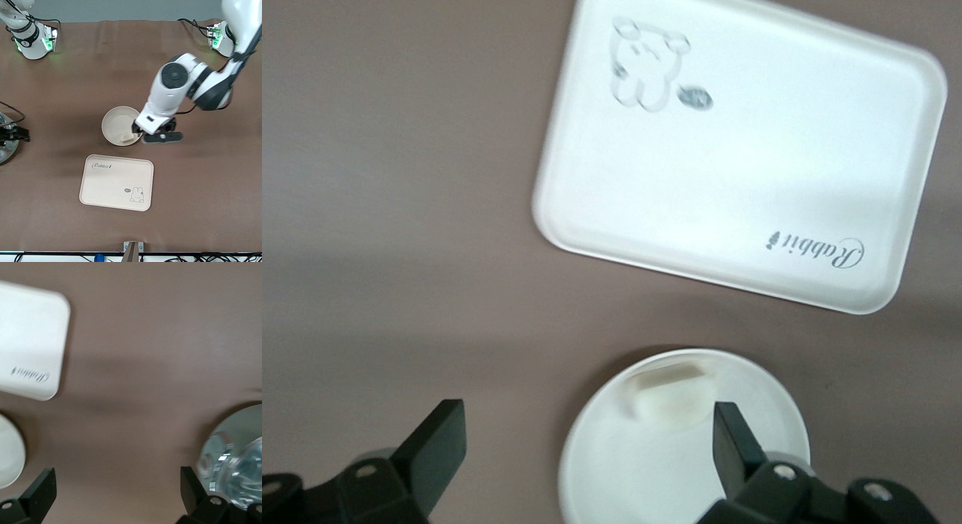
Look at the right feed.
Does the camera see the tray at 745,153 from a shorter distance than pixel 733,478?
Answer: No
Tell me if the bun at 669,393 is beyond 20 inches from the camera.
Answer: No
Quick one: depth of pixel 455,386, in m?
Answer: 0.322 meters
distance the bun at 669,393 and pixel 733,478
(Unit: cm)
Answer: 21.8 centimeters
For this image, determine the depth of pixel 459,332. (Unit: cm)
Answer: 32.1 centimeters
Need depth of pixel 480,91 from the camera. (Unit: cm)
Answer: 31.5 centimeters
